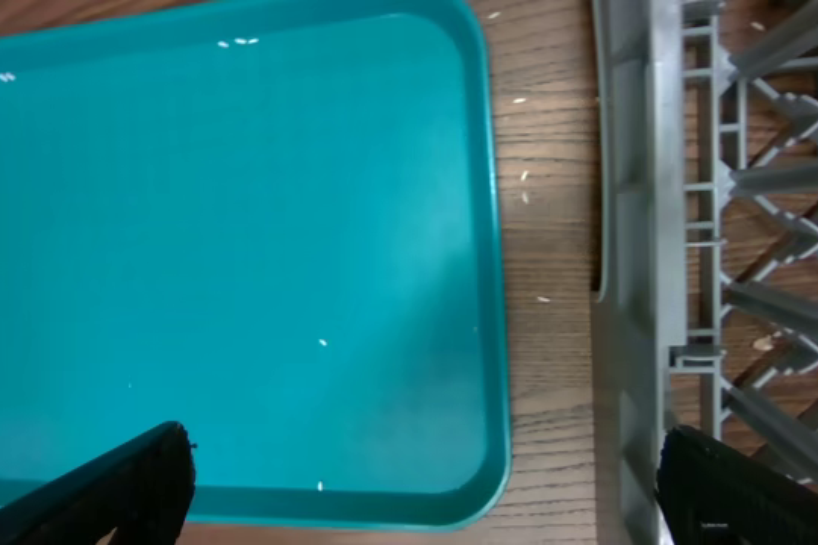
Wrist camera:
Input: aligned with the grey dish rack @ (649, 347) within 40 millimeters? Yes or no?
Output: no
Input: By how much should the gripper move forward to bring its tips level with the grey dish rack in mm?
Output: Looks like 73 millimeters.
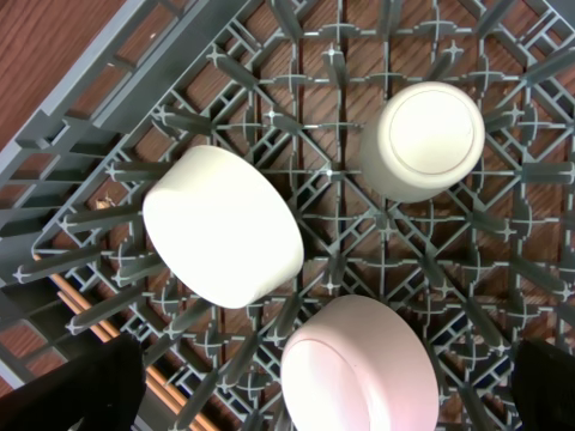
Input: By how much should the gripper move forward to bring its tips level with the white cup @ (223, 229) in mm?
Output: Looks like 135 millimeters.
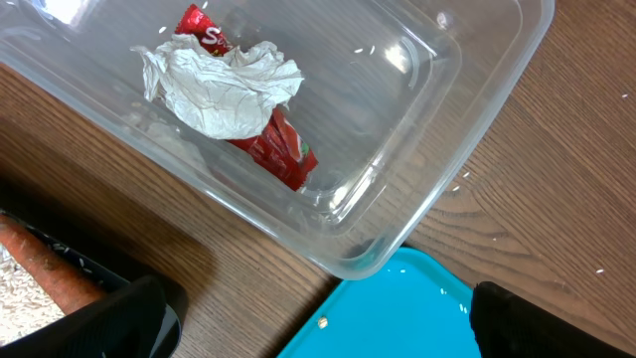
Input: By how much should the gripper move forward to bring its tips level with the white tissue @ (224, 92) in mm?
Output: Looks like 132 millimeters.
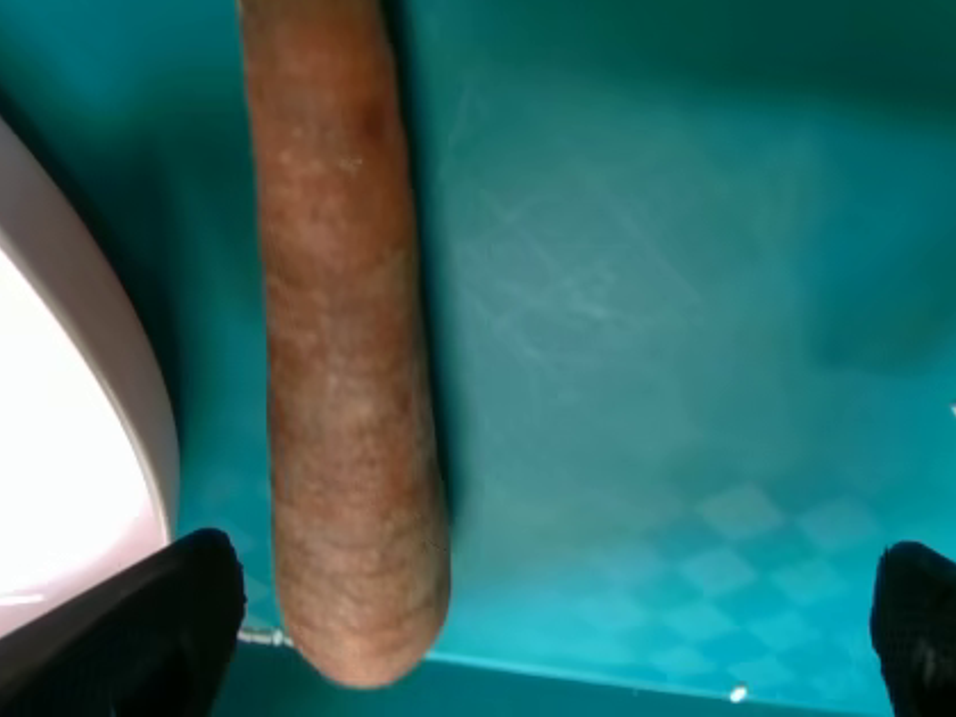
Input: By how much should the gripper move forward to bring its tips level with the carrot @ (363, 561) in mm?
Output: Looks like 10 millimeters.
